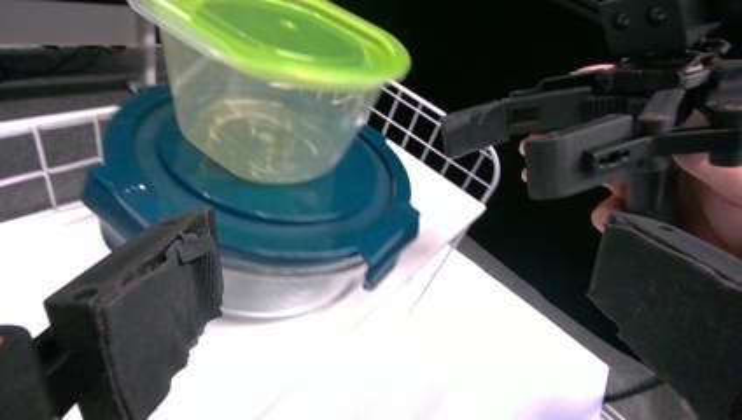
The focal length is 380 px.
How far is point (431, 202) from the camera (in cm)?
33.7
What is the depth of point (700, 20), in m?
0.165
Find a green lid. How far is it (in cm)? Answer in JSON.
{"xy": [298, 42], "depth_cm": 18.0}
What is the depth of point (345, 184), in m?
0.191
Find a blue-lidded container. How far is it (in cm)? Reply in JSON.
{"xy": [315, 237], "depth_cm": 15.8}
